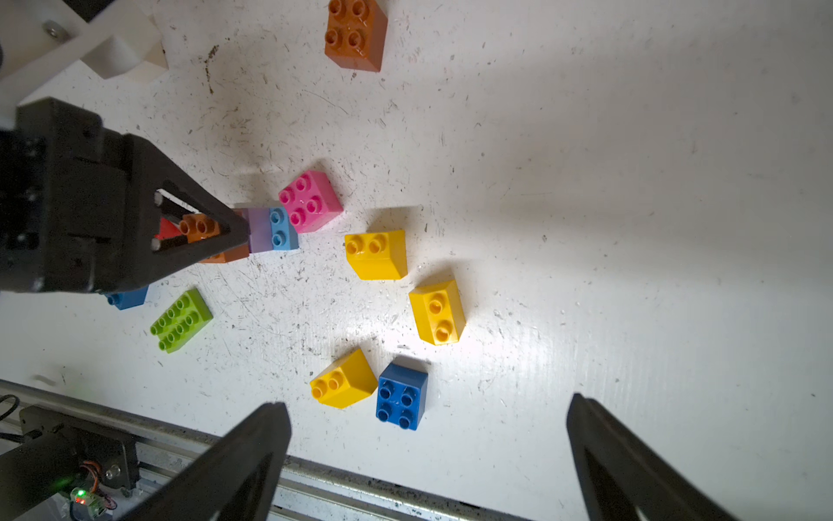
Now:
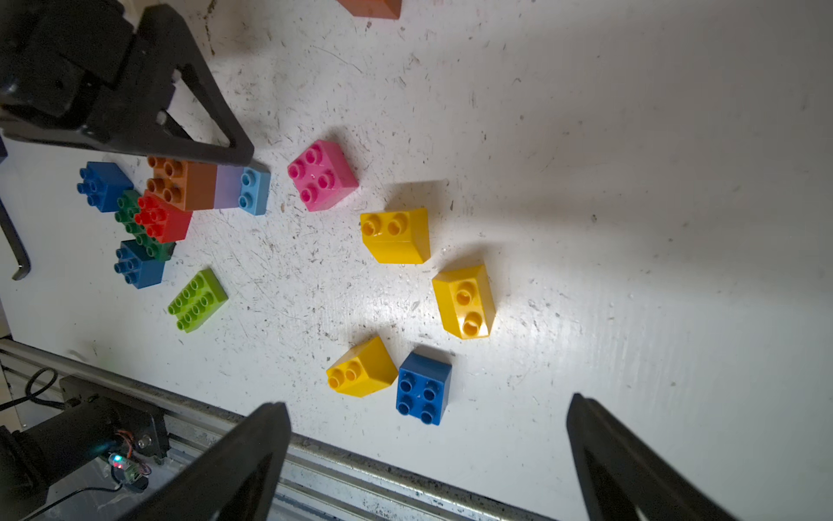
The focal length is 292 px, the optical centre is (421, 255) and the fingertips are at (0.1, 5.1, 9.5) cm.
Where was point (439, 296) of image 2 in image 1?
[415, 308]
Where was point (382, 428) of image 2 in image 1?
[362, 440]
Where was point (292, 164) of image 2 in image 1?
[282, 191]
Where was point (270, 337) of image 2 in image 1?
[254, 354]
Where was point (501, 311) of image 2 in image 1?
[471, 321]
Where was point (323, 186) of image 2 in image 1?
[311, 210]
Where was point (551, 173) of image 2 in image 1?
[508, 200]
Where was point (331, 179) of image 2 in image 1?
[319, 204]
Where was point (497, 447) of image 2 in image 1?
[471, 451]
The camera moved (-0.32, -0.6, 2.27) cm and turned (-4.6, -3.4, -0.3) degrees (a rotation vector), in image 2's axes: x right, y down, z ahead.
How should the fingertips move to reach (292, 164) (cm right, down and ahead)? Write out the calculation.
In image 1: (282, 191)
Lens distortion: small
Without the rotation = (282, 191) rotated by (4.6, 3.4, 0.3) degrees = (300, 167)
Disparity in x = 300 − 292 = 8 px, too small to triangulate
Depth by eye ≈ 18.4 cm
Right of the camera ≈ -8.2 cm
Down from the camera ≈ -5.3 cm
From the fingertips = (right, down, depth) − fingertips = (-8.2, -5.3, 18.4) − (0.1, 5.1, 9.5) = (-8.3, -10.4, 8.9) cm
Between the fingers? no
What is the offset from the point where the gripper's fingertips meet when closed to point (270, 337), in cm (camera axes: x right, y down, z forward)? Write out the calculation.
In image 1: (254, 354)
Lens distortion: small, but non-square pixels can throw off triangulation
Depth by eye ≈ 25.2 cm
Right of the camera ≈ -13.1 cm
Down from the camera ≈ 6.6 cm
From the fingertips = (right, down, depth) − fingertips = (-13.1, 6.6, 25.2) − (0.1, 5.1, 9.5) = (-13.2, 1.5, 15.7) cm
Between the fingers? no
